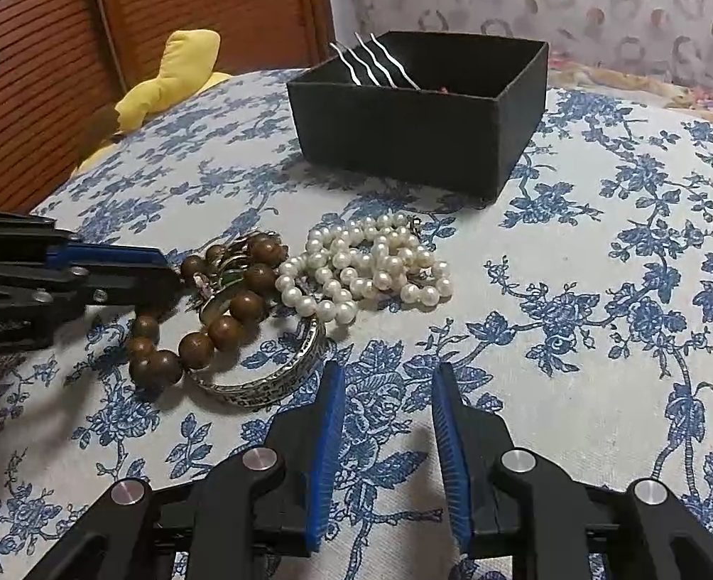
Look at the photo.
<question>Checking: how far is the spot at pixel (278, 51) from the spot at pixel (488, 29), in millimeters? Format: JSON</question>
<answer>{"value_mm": 1202}</answer>
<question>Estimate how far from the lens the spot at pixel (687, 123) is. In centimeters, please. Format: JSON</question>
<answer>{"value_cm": 25.3}</answer>
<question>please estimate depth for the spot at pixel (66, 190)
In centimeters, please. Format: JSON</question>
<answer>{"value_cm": 33.9}</answer>
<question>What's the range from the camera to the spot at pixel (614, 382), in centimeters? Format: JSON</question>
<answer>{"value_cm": 13.4}</answer>
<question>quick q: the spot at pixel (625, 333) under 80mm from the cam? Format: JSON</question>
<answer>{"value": false}</answer>
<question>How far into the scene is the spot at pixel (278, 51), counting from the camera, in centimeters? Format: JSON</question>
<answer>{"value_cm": 118.5}</answer>
